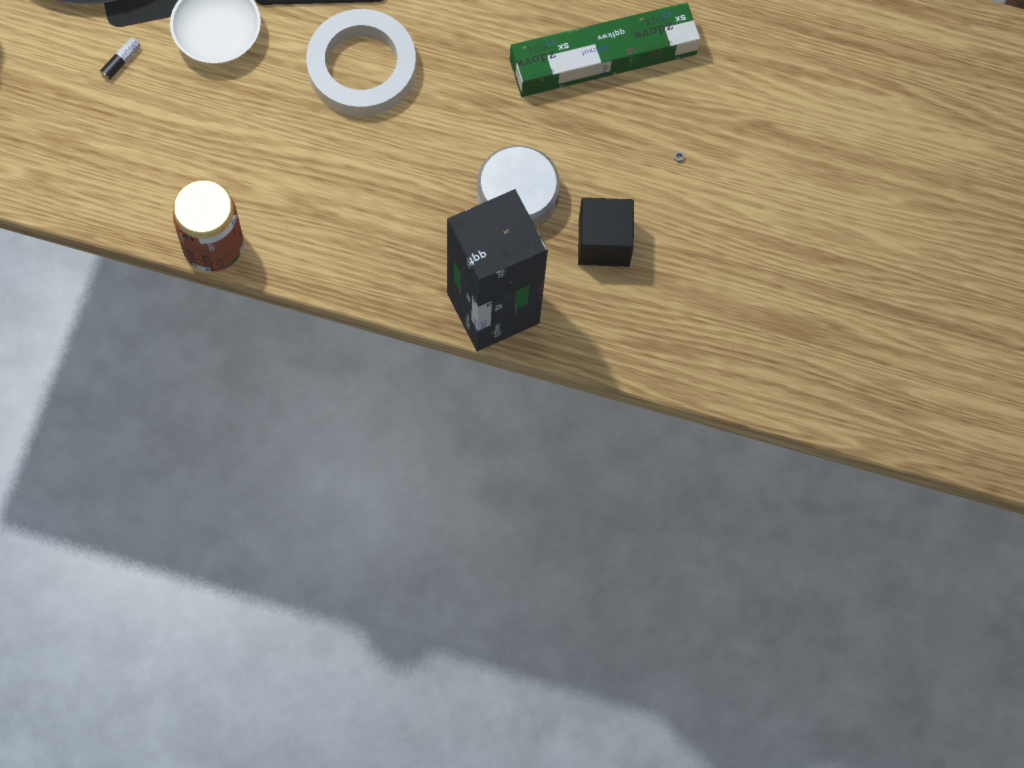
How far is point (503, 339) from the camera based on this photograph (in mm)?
2126

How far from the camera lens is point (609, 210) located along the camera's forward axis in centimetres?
211.9

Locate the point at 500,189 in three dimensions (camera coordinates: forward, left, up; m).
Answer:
(2.143, 0.012, 0.198)

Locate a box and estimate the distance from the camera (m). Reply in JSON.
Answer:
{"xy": [604, 49], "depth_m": 2.197}

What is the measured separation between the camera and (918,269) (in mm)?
2165

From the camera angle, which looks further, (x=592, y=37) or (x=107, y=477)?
(x=107, y=477)

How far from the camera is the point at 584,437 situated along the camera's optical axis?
2737 millimetres

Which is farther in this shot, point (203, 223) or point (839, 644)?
point (839, 644)

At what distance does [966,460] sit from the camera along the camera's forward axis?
6.888ft

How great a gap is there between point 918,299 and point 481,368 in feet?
2.507

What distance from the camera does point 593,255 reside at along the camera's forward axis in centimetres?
213.0

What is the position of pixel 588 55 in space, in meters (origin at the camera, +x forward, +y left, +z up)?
(2.195, -0.080, 0.343)

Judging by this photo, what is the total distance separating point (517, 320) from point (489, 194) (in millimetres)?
141

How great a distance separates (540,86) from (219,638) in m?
0.862

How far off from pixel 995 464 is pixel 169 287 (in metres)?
1.182

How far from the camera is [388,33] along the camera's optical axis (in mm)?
2210

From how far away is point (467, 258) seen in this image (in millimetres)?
1947

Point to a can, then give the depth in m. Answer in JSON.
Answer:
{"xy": [522, 176], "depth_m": 2.149}
